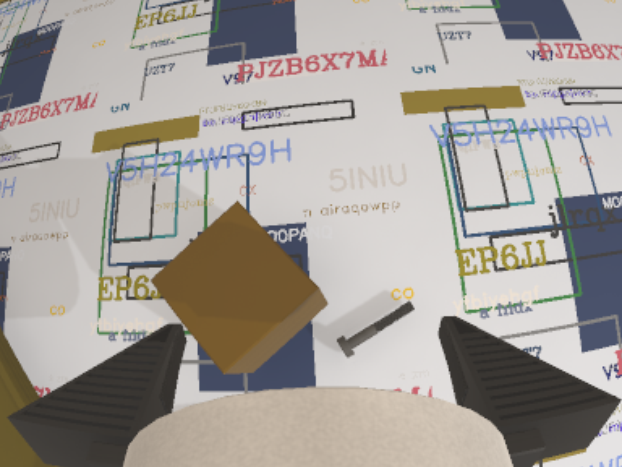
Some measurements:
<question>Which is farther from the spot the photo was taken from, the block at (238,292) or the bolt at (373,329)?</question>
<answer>the bolt</answer>
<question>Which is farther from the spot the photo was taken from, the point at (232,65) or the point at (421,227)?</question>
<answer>the point at (232,65)</answer>
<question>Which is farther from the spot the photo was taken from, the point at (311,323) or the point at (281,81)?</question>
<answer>the point at (281,81)</answer>
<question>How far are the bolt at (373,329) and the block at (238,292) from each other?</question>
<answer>63 millimetres</answer>
